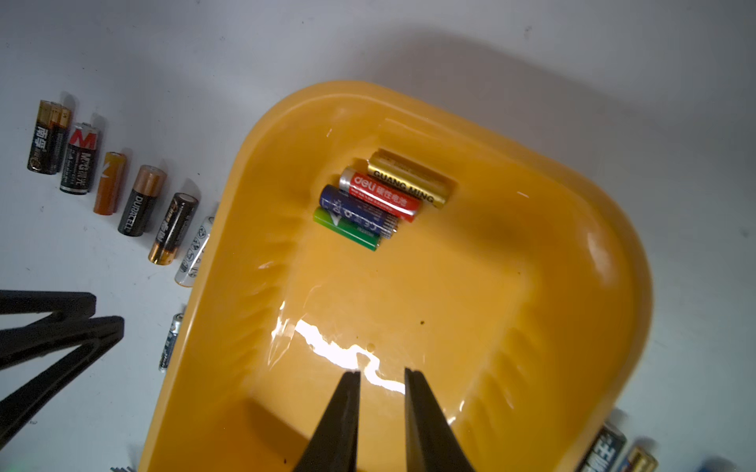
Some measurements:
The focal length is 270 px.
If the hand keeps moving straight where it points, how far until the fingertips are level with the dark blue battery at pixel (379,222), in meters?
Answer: Around 0.074 m.
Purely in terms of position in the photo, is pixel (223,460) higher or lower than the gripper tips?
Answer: Lower.
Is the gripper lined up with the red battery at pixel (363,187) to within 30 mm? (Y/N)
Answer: N.
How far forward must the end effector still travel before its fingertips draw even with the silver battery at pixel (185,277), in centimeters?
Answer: Around 9.1 cm.
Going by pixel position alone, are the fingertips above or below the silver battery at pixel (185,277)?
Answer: Below.
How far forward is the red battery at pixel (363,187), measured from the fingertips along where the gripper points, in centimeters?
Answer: Around 8.1 cm.
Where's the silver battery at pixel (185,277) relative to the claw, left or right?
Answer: Left.
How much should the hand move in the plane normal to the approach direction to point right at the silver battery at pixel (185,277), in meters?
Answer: 0.137 m to the left, 0.021 m down.
